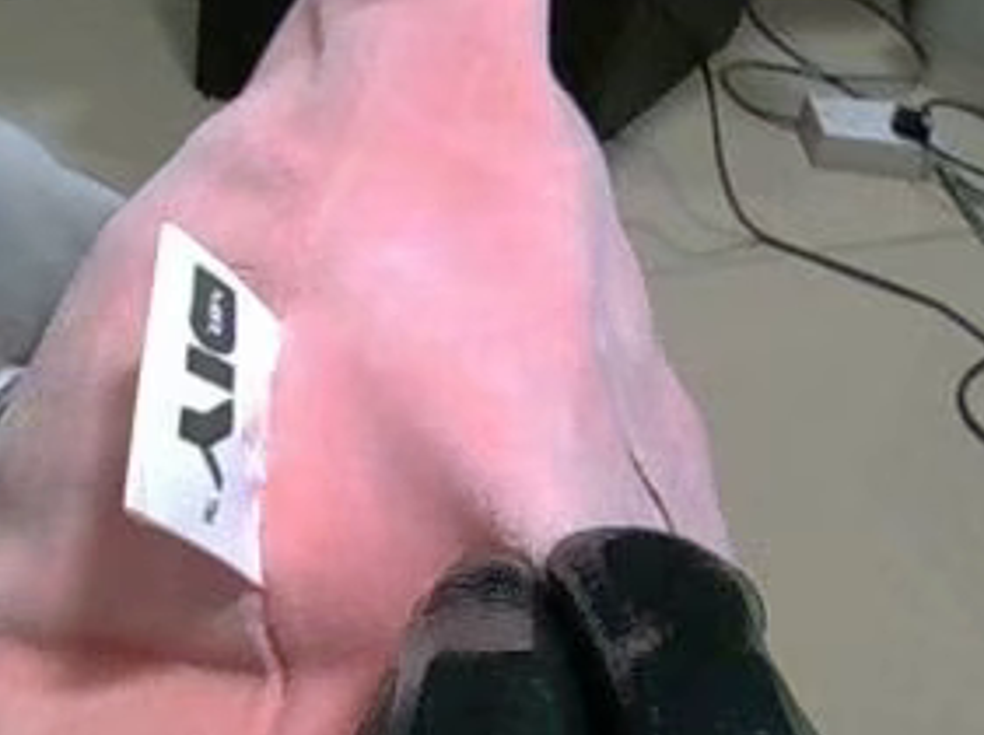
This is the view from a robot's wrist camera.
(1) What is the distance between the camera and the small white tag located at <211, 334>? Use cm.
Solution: 13.6 cm.
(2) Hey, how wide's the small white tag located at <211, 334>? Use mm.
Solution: 12 mm.
